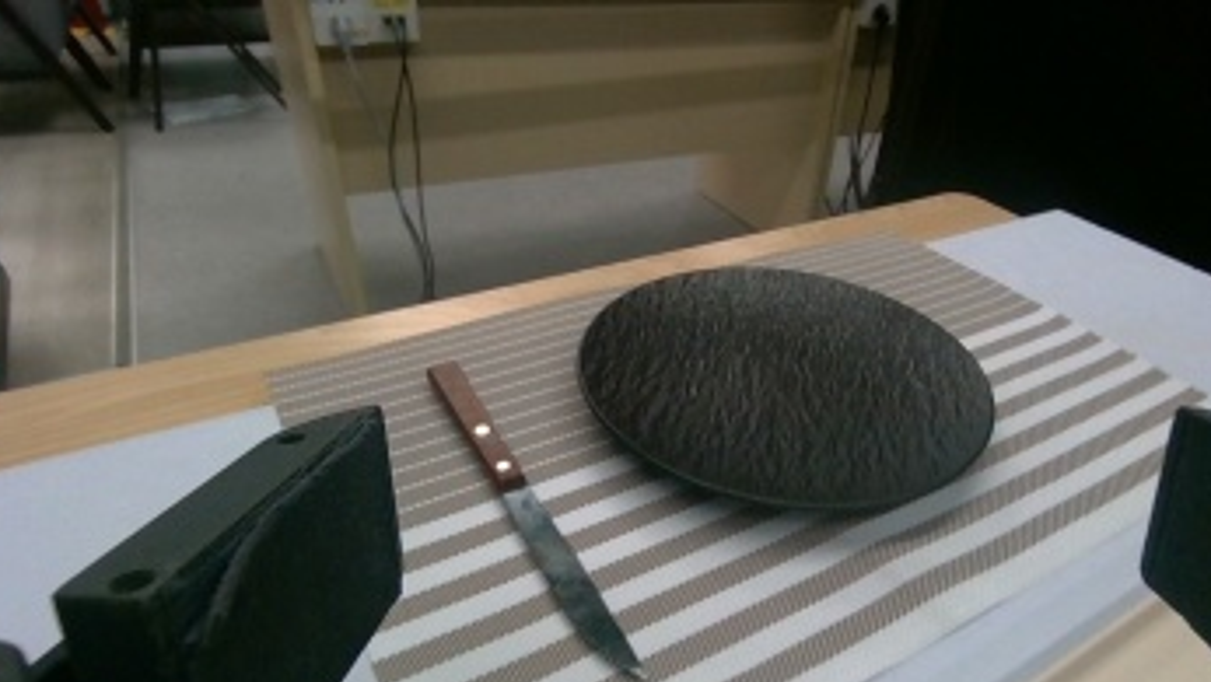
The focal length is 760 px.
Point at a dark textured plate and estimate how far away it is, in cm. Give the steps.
Pixel: (775, 379)
Edges: (583, 354), (990, 422)
Apparent size = √((990 − 583)² + (422 − 354)²) = 413 px
True size ≈ 20.0 cm
Depth = focal length × true size ÷ apparent size = 760 × 20.0 ÷ 413 = 36.8 cm
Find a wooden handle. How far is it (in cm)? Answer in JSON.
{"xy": [449, 379], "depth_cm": 37.7}
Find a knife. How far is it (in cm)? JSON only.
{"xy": [572, 589], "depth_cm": 28.7}
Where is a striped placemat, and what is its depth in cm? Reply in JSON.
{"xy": [775, 603], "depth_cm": 29.3}
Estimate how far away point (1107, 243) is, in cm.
60.5
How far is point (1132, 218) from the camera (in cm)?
108.4
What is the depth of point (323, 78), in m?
1.33
